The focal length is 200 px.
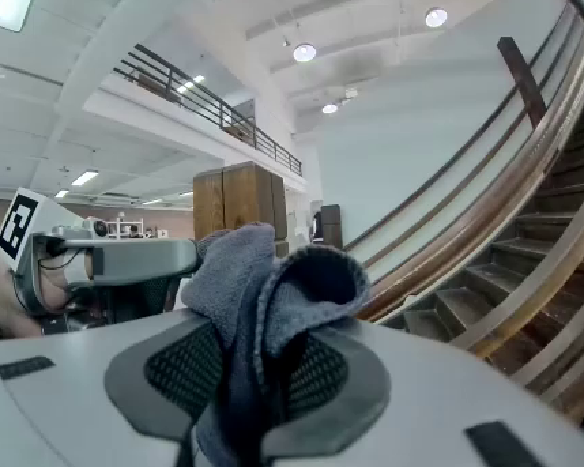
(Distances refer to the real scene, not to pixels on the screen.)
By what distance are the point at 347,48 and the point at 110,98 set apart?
4.75 metres

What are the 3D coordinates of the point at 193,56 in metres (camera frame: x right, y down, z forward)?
(-1.792, -3.402, 2.808)

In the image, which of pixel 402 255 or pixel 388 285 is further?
pixel 402 255

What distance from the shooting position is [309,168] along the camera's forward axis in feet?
19.76

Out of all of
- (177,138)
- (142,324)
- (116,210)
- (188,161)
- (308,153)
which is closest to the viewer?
(142,324)

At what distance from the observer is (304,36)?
128.65 inches

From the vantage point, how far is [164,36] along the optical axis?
7.004 feet

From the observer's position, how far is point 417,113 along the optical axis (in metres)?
1.40

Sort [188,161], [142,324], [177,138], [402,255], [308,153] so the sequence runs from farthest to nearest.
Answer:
[308,153] > [188,161] > [177,138] > [402,255] > [142,324]

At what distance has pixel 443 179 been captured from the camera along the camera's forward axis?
1438mm

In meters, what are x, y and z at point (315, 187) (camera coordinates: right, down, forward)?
(0.699, -1.348, 5.987)

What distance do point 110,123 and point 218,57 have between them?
9.543 feet

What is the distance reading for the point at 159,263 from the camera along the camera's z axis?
12.1 centimetres

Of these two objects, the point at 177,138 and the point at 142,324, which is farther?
the point at 177,138

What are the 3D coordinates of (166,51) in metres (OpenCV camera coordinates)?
(-2.161, -3.273, 2.409)

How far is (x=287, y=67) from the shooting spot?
4044 mm

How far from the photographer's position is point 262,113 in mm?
4646

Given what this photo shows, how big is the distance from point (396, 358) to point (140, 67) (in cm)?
338.4

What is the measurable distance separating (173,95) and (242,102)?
273.8 cm

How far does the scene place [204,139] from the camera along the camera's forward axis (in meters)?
2.63

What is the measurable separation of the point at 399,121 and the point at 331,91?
4574mm

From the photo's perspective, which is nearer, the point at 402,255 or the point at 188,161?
the point at 402,255

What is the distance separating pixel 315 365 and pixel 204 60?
4.85m
